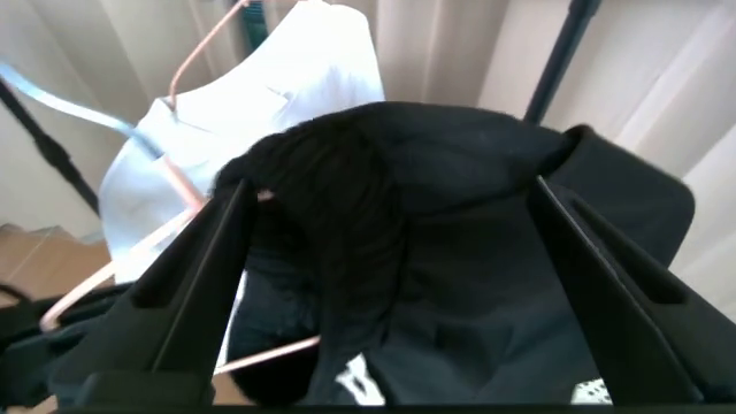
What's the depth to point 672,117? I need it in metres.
roughly 0.582 metres
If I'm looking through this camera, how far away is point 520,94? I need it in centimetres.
roughly 61.5 centimetres
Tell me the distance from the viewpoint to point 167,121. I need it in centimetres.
roughly 38.1 centimetres
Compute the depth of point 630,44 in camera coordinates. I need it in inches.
roughly 20.4 inches
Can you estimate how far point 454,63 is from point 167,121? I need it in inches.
roughly 17.8 inches
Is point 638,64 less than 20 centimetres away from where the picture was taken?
no
